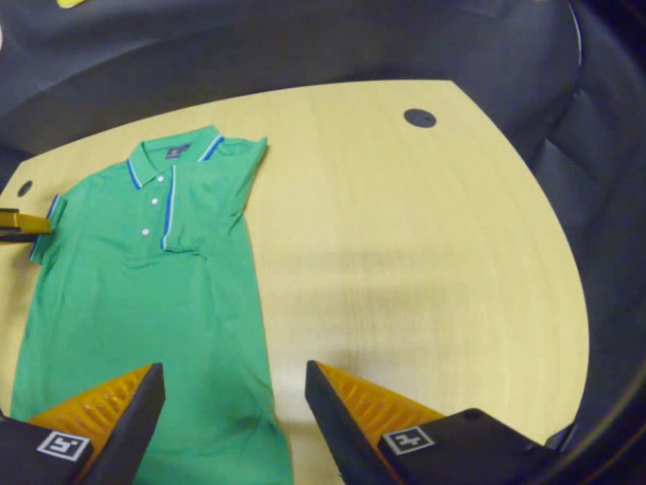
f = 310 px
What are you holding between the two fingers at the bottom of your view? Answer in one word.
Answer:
Nothing
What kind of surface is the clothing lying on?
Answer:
A light wooden tabletop
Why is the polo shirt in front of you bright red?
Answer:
It isn't red; it's green.
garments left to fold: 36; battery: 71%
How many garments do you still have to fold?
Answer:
36 garments
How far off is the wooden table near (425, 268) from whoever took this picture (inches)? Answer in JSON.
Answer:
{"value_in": 11.6}
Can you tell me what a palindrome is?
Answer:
A palindrome is a word or phrase that reads the same forwards and backwards, like "level".
